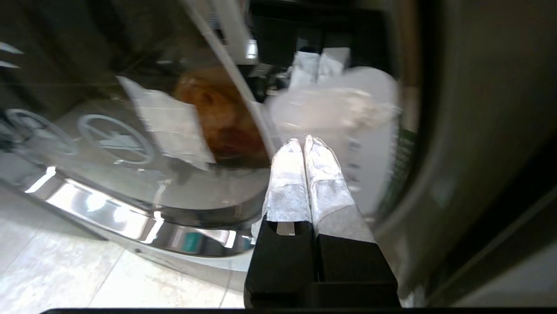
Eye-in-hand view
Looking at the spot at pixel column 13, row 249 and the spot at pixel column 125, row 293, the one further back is the spot at pixel column 13, row 249.
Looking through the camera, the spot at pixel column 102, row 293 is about 30.3 inches away.
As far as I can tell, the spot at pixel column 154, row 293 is 29.3 inches from the camera.
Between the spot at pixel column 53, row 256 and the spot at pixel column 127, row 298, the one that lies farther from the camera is the spot at pixel column 53, row 256.
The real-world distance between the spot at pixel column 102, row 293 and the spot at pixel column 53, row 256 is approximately 9.9 inches.
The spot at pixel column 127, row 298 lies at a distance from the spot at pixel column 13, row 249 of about 19.8 inches.
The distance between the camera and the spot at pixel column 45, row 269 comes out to 33.4 inches.
